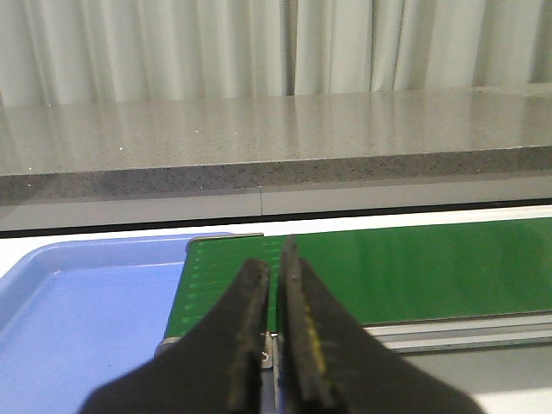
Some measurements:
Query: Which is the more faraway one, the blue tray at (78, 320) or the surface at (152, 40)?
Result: The surface at (152, 40)
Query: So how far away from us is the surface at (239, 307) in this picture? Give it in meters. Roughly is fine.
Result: Around 0.09 meters
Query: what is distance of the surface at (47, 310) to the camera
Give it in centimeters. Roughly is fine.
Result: Around 45 centimeters
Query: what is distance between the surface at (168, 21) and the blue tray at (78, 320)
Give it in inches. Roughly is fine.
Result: Around 33 inches
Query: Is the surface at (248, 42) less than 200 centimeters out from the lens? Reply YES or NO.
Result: YES
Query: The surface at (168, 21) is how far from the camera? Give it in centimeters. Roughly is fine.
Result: Around 107 centimeters
